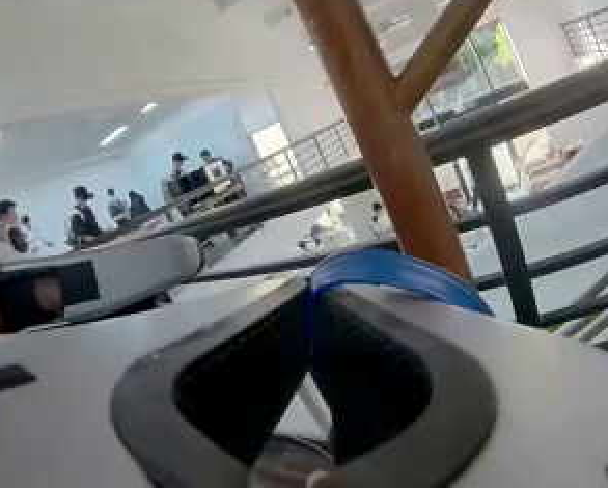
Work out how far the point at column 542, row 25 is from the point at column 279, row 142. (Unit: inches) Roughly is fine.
Roughly 210 in.
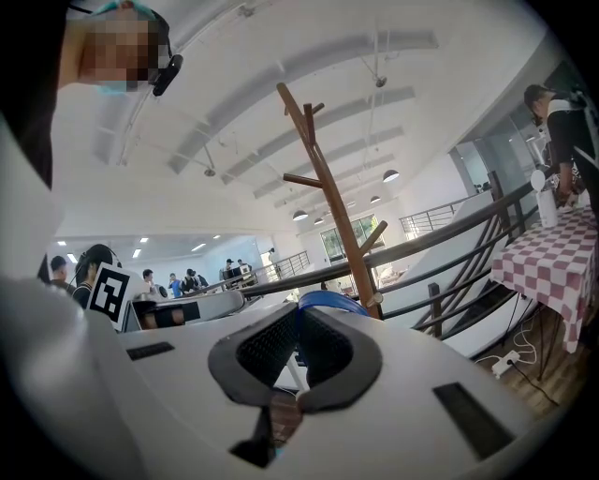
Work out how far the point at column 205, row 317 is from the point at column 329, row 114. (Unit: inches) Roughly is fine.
Roughly 151 in.
